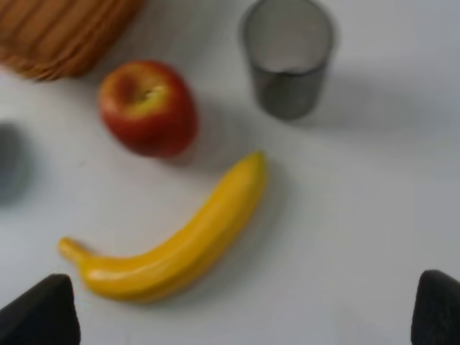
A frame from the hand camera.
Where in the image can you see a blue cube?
blue cube not visible

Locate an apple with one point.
(147, 106)

